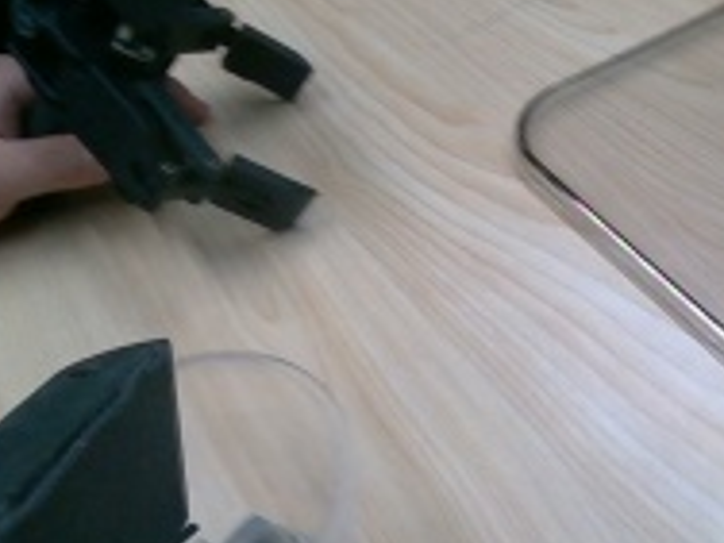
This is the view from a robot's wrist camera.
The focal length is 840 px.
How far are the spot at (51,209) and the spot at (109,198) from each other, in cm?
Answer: The direct distance between the spot at (51,209) and the spot at (109,198) works out to 2.8 centimeters.
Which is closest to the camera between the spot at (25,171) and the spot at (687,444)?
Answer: Out of the spot at (25,171) and the spot at (687,444), closest to the camera is the spot at (687,444).
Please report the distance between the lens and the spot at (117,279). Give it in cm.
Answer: The distance from the camera to the spot at (117,279) is 36.6 centimeters.
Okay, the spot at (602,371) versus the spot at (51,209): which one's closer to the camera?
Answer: Looking at the spot at (602,371) and the spot at (51,209), the camera sits closer to the spot at (602,371).
